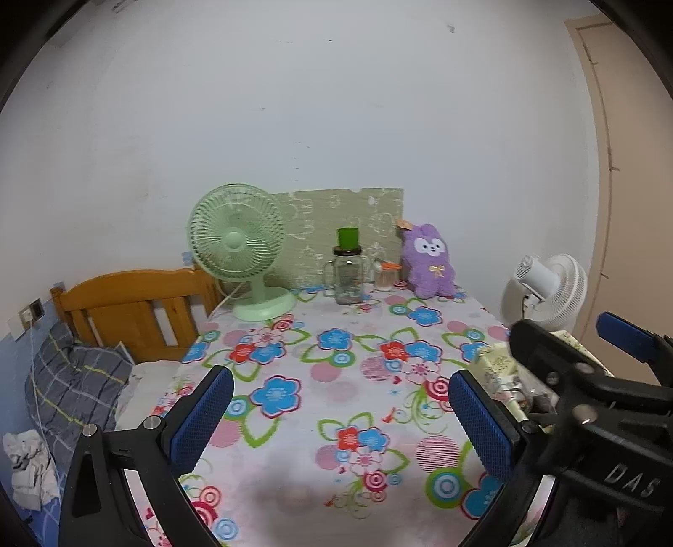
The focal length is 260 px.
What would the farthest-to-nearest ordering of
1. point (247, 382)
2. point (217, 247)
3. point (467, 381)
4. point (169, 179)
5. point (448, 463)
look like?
point (169, 179)
point (217, 247)
point (247, 382)
point (448, 463)
point (467, 381)

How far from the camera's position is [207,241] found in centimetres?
47.9

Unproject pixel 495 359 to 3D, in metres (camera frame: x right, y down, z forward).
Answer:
(0.215, 0.091, 0.302)

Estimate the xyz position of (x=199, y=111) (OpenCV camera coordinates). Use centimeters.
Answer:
(-40.4, -52.8, 52.9)

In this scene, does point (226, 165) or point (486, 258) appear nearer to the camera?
point (226, 165)

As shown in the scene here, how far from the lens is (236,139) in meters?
0.587

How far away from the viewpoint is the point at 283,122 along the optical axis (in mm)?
584

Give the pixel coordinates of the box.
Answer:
(501, 366)

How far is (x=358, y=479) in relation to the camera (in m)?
0.243

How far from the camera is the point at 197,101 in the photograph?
1.680ft

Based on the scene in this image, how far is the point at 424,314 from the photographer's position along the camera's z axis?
0.586 meters

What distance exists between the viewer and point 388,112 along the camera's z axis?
593 millimetres

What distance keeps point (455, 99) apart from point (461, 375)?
854mm

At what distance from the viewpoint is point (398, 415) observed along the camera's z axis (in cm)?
32.9

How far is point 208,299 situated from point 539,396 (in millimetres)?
812

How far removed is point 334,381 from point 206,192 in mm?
616

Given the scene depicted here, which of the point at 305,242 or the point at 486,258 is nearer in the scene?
the point at 305,242

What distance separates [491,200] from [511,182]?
116mm
